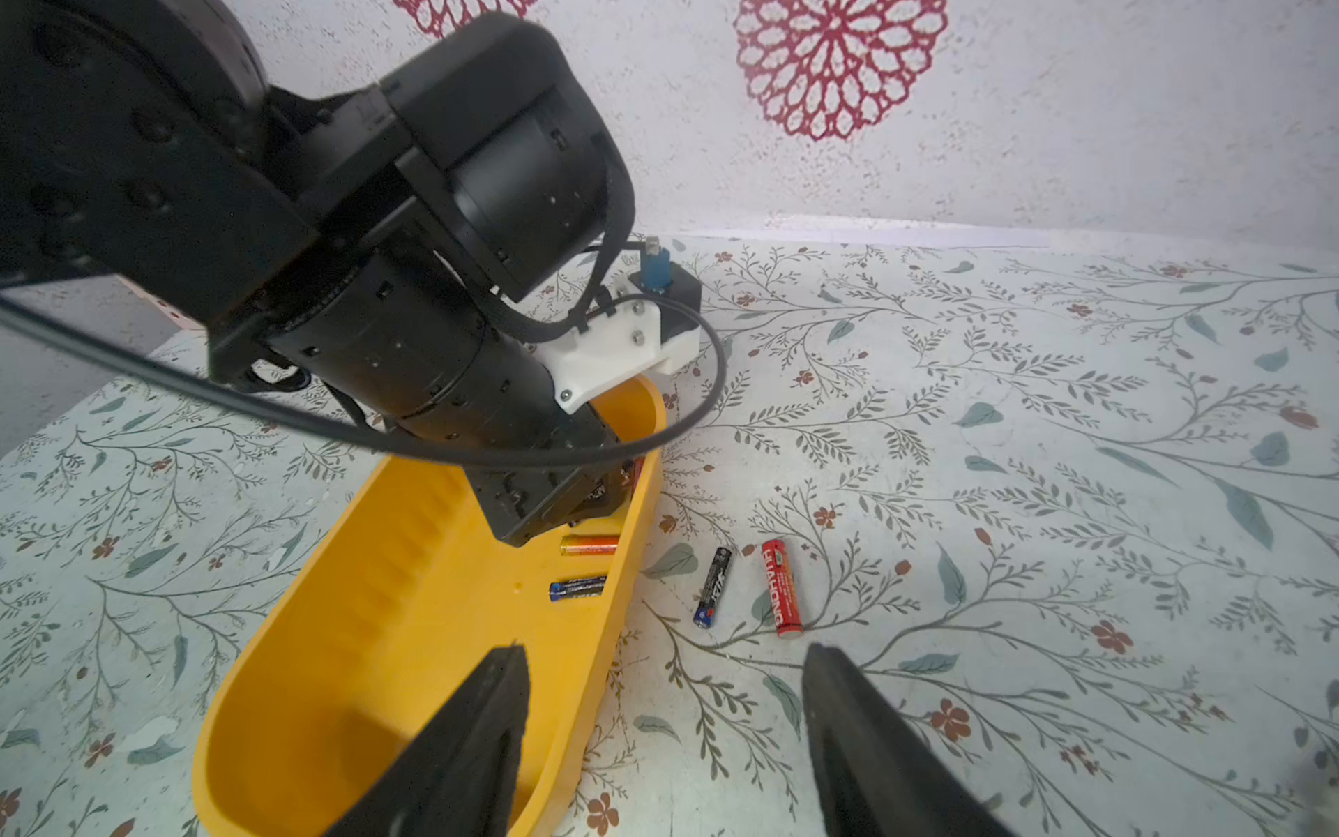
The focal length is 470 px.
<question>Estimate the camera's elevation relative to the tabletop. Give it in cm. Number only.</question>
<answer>26.4</answer>
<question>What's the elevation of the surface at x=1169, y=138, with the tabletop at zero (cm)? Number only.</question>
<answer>7.1</answer>
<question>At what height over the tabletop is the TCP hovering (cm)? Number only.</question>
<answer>16.1</answer>
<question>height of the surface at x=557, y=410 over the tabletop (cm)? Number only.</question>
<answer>11.3</answer>
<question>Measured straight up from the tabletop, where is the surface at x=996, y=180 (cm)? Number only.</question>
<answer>4.0</answer>
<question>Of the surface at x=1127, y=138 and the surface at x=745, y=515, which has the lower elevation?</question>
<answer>surface at x=745, y=515</answer>
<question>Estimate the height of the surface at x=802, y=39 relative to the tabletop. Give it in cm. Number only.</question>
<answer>15.2</answer>
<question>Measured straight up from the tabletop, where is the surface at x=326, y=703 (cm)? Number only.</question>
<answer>1.6</answer>
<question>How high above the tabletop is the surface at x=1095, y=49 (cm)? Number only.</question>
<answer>13.1</answer>
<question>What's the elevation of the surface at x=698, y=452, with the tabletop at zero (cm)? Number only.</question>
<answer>0.0</answer>
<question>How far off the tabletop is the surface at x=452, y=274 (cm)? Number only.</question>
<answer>18.6</answer>
